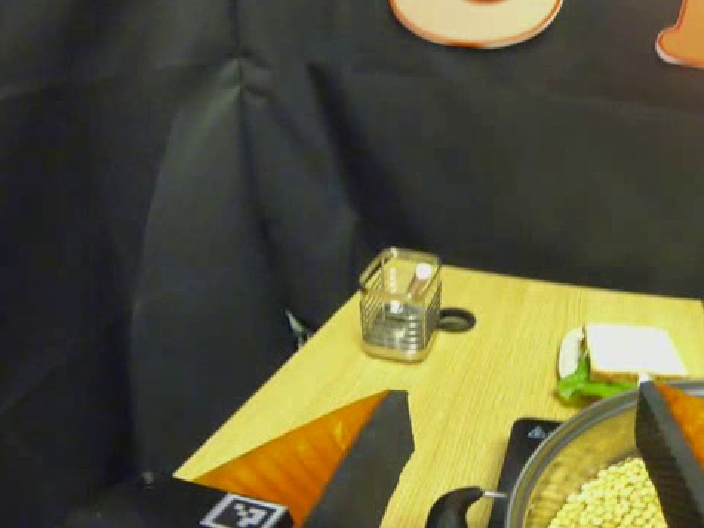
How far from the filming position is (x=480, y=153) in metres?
0.693

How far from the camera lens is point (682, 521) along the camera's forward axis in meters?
0.074

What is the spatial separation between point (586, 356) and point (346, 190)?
567 mm

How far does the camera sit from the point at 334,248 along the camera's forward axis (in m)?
0.923

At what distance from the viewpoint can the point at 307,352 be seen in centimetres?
54.6

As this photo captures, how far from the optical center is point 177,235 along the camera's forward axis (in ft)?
2.482

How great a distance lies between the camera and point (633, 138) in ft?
1.860

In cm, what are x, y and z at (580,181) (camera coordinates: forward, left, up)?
(63.8, -33.8, 13.7)

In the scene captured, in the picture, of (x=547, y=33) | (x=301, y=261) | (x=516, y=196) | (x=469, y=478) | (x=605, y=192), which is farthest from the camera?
(x=301, y=261)

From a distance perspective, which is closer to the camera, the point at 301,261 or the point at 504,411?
the point at 504,411

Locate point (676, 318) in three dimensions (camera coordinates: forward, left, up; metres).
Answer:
(0.530, -0.426, -0.101)

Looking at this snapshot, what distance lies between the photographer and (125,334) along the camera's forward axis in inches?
27.77

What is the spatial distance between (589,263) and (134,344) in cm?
76.4

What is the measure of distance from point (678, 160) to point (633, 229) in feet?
0.467

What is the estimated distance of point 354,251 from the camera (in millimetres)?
939

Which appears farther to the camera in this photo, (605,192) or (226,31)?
(226,31)

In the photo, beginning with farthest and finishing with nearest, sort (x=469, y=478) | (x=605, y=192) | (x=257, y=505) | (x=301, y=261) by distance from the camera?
1. (x=301, y=261)
2. (x=605, y=192)
3. (x=469, y=478)
4. (x=257, y=505)

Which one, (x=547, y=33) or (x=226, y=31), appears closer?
(x=547, y=33)

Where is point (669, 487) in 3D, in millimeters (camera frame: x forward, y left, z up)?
(89, -72, -70)

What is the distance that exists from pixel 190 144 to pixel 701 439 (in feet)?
2.579

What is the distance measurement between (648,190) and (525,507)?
1.949 feet

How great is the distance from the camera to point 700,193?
1.822ft

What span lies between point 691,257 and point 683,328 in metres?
0.184
